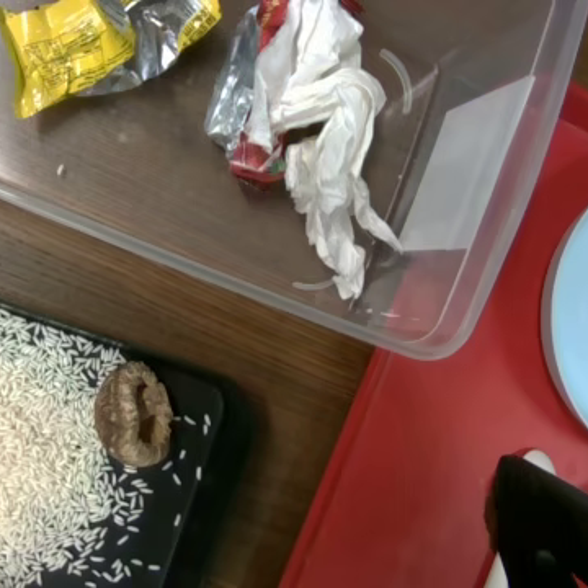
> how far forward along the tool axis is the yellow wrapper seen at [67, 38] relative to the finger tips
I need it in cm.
approx. 20.8 cm
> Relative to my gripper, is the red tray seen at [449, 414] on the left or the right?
right
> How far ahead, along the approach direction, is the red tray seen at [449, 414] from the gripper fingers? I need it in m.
approx. 0.175 m
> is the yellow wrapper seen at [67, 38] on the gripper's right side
no
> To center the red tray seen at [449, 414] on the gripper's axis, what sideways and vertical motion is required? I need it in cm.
right 12.4 cm, down 12.5 cm
